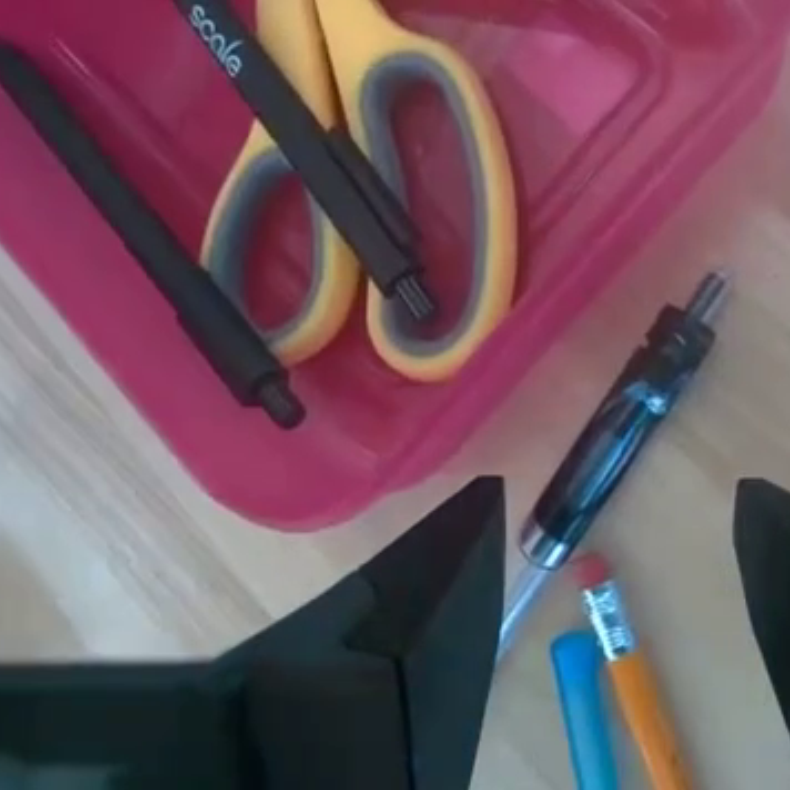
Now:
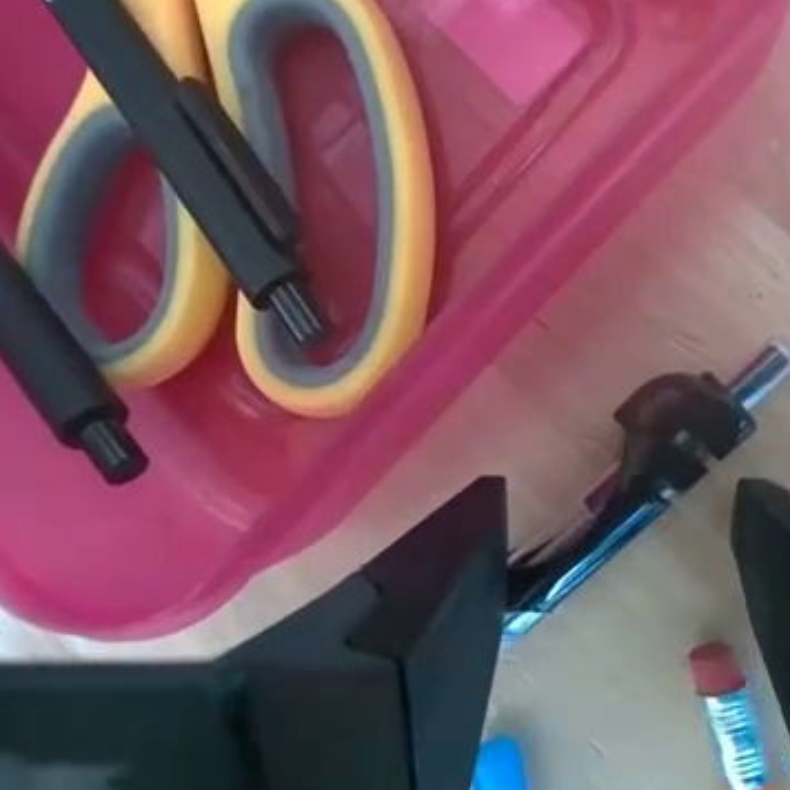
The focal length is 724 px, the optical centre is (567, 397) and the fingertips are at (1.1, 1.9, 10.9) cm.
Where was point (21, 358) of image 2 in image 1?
[214, 338]
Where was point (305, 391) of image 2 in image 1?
[419, 360]
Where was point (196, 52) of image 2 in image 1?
[334, 108]
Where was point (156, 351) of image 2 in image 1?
[307, 333]
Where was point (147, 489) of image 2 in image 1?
[307, 432]
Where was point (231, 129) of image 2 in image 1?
[365, 163]
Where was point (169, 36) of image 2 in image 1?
[315, 96]
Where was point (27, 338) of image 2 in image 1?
[218, 324]
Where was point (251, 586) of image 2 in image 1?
[378, 505]
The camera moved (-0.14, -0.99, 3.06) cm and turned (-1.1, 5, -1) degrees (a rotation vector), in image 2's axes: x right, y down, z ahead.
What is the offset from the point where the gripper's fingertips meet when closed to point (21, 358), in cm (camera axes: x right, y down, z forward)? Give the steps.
Same point in image 1: (214, 338)
Lens distortion: small
Without the rotation = (214, 338) rotated by (1.1, -5, 1) degrees = (133, 314)
Shift in x = 133 - 21 = 112 px
Pixels from centre = 133 - 567 = -434 px
Depth = (focal length * move right - pixels from centre * move ahead) / shift = (724 * (-0.14) - (-434) * 3.06) / 112 = (-101.36 - (-1328.04)) / 112 = 1226.68 / 112 = 11.0 cm
Right of the camera = (x - centre x) * depth / focal length = (21 - 567) * 11.0 / 724 = -8.3 cm
Down from the camera = (y - centre y) * depth / focal length = (358 - 397) * 11.0 / 724 = -0.6 cm
From the fingertips = (right, down, depth) - fingertips = (-8.3, -0.6, 11.0) - (1.1, 1.9, 10.9) = (-9.4, -2.5, 0.1) cm
Would the fingertips close on that exact spot? no
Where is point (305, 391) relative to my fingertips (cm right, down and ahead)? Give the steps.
Same point in image 1: (419, 360)
Lens distortion: small
Without the rotation = (419, 360) rotated by (1.1, -5, 1) degrees = (352, 342)
Shift in y = 342 - 391 = -49 px
Pixels from centre = 342 - 397 = -55 px
Depth = (focal length * move down - pixels from centre * move ahead) / shift = (724 * (-0.99) - (-55) * 3.06) / (-49) = (-716.76 - (-168.3)) / (-49) = -548.46 / (-49) = 11.2 cm
Right of the camera = (x - centre x) * depth / focal length = (305 - 567) * 11.2 / 724 = -4.1 cm
Down from the camera = (y - centre y) * depth / focal length = (391 - 397) * 11.2 / 724 = -0.1 cm
From the fingertips = (right, down, depth) - fingertips = (-4.1, -0.1, 11.2) - (1.1, 1.9, 10.9) = (-5.2, -2.0, 0.3) cm
Would the fingertips close on that exact spot? no
